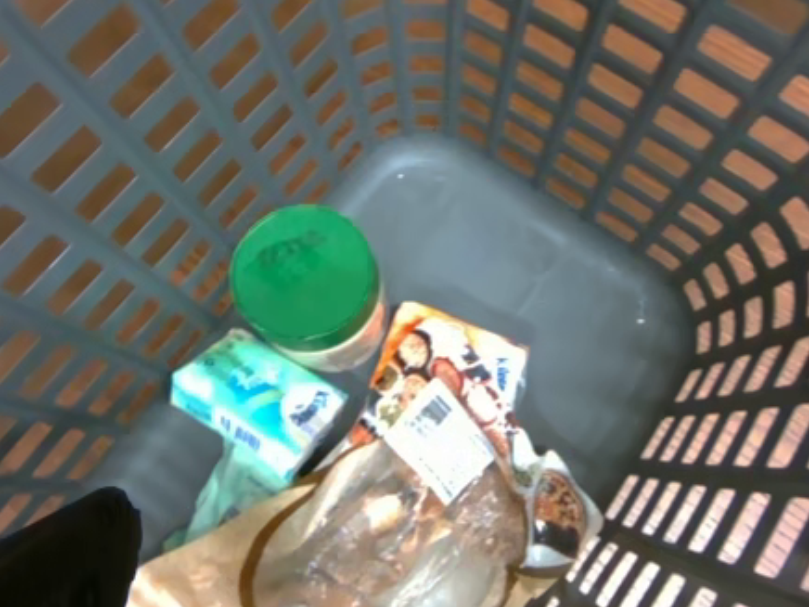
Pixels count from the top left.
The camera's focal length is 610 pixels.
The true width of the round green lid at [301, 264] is 6.8 cm.
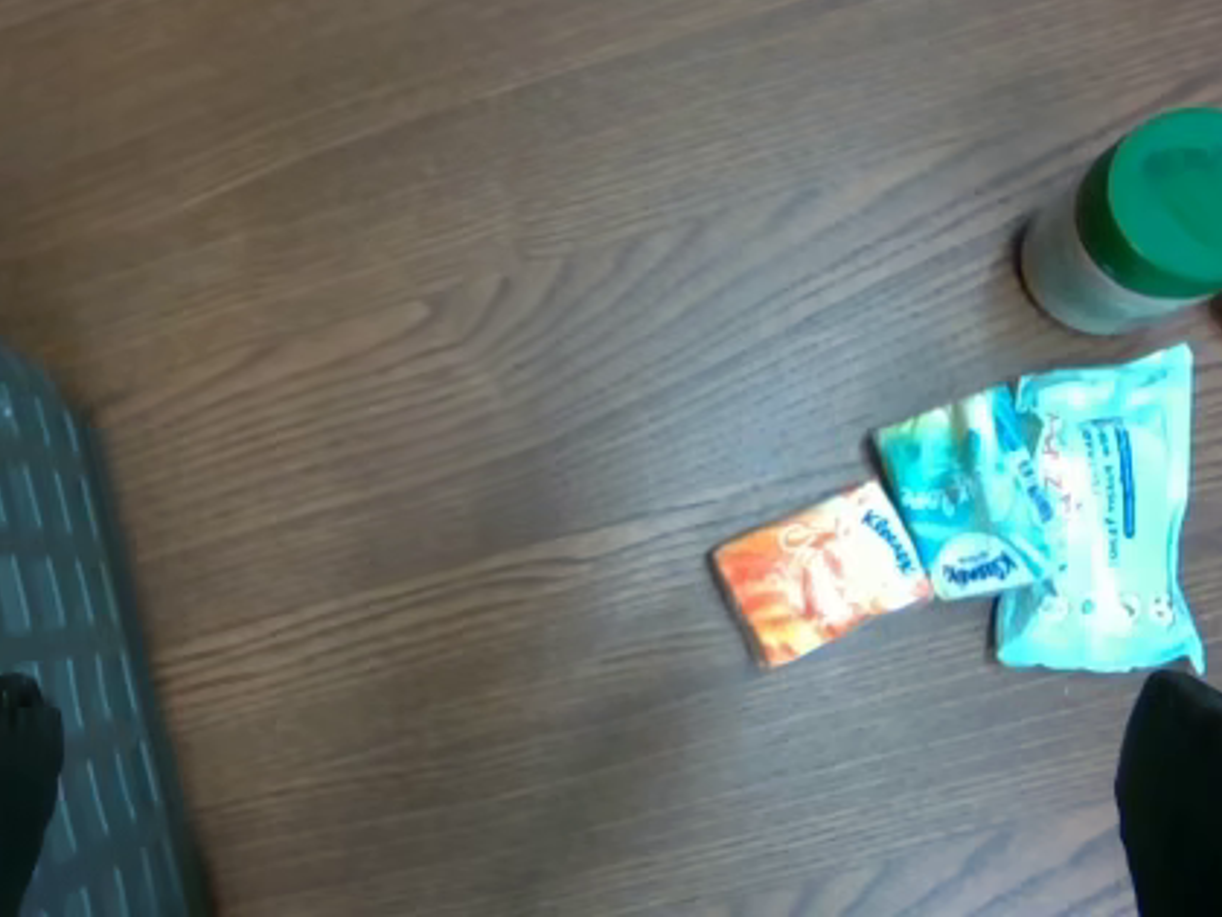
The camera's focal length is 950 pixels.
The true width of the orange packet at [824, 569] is 4.8 cm.
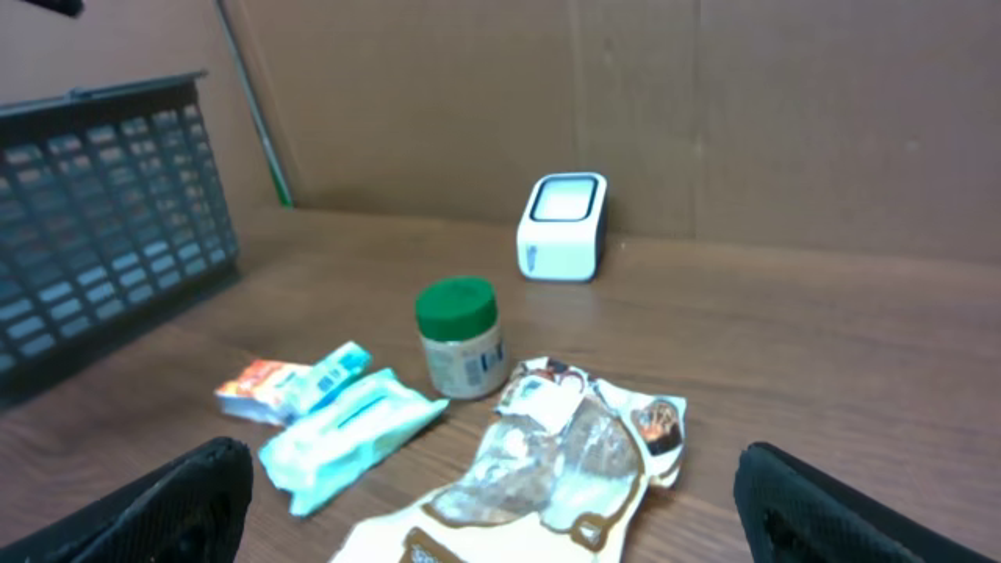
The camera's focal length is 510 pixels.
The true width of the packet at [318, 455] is 5.8 cm.
